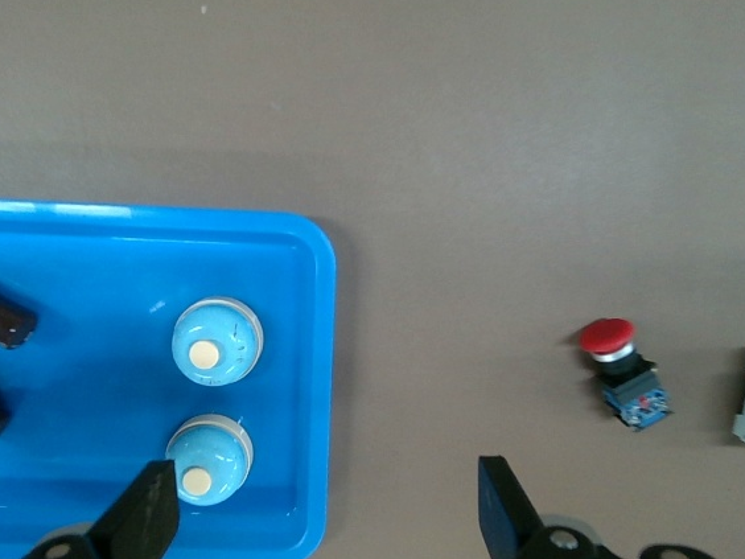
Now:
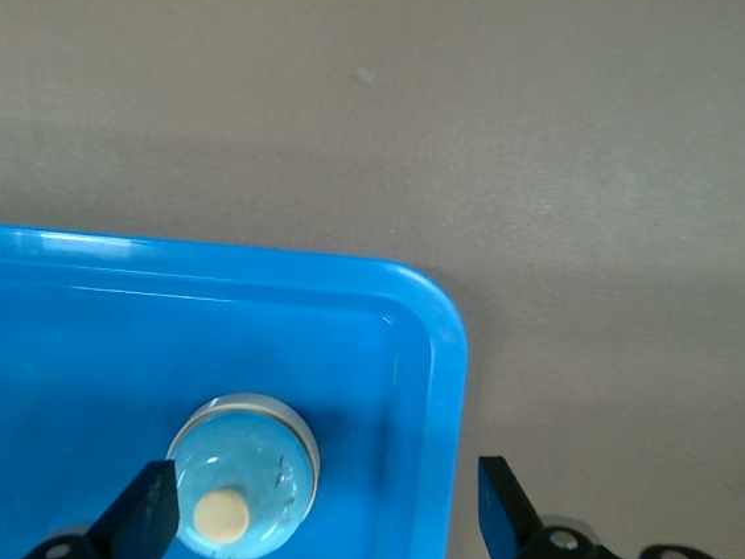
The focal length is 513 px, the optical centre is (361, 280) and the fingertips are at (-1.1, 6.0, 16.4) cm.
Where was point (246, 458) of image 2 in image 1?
[217, 326]
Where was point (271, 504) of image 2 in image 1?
[231, 348]
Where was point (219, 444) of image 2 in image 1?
[203, 320]
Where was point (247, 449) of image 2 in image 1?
[218, 322]
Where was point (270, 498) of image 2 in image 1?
[230, 345]
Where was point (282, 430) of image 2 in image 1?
[237, 312]
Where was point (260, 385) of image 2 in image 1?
[225, 291]
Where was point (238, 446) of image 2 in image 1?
[213, 321]
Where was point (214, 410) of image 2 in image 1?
[199, 304]
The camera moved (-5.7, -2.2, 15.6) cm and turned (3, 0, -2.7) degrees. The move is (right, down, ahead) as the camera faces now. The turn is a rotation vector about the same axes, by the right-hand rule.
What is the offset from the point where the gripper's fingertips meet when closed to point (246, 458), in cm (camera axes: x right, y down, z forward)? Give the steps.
Same point in image 1: (217, 326)
Lens distortion: small
Without the rotation = (217, 326) rotated by (-3, 0, 2.7) degrees = (214, 346)
Shift in y = 346 - 458 = -112 px
Pixels from centre = 346 - 280 = 66 px
Depth = (focal length * move down - pixels from centre * move ahead) / shift = (513 * (-2.2) - 66 * 15.6) / (-112) = (-1128.6 - 1029.6) / (-112) = -2158.2 / (-112) = 19.3 cm
Right of the camera = (x - centre x) * depth / focal length = (246 - 361) * 19.3 / 513 = -4.3 cm
Down from the camera = (y - centre y) * depth / focal length = (458 - 280) * 19.3 / 513 = 6.7 cm
From the fingertips = (right, down, depth) - fingertips = (-4.3, 6.7, 19.3) - (-1.1, 6.0, 16.4) = (-3.2, 0.7, 2.9) cm
Between the fingers? no
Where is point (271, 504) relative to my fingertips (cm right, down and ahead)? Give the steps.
Same point in image 1: (231, 348)
Lens distortion: small
Without the rotation = (231, 348) rotated by (-3, 0, 2.7) degrees = (226, 369)
Shift in y = 369 - 504 = -135 px
Pixels from centre = 369 - 280 = 89 px
Depth = (focal length * move down - pixels from centre * move ahead) / shift = (513 * (-2.2) - 89 * 15.6) / (-135) = (-1128.6 - 1388.4) / (-135) = -2517 / (-135) = 18.6 cm
Right of the camera = (x - centre x) * depth / focal length = (271 - 361) * 18.6 / 513 = -3.3 cm
Down from the camera = (y - centre y) * depth / focal length = (504 - 280) * 18.6 / 513 = 8.1 cm
From the fingertips = (right, down, depth) - fingertips = (-3.3, 8.1, 18.6) - (-1.1, 6.0, 16.4) = (-2.2, 2.1, 2.2) cm
Between the fingers? no
